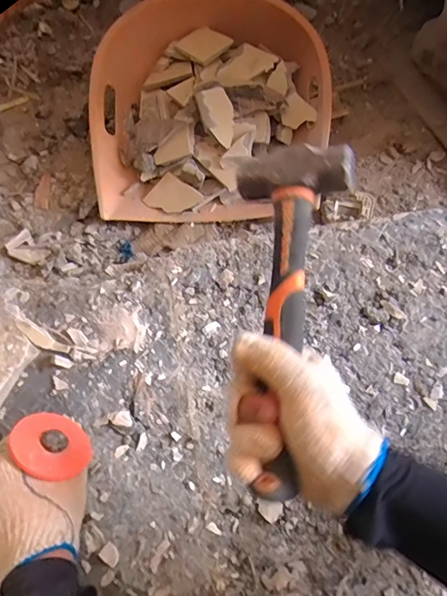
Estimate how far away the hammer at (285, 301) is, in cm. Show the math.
Opposite edges: (296, 144), (296, 494)
Physical span across the view ≈ 28.0 cm
Span in the image = 494 - 144 = 350 px
Focal length ≈ 420 px
Distance = focal length · physical span / span in the image = 420 · 28.0 / 350 = 33.6 cm
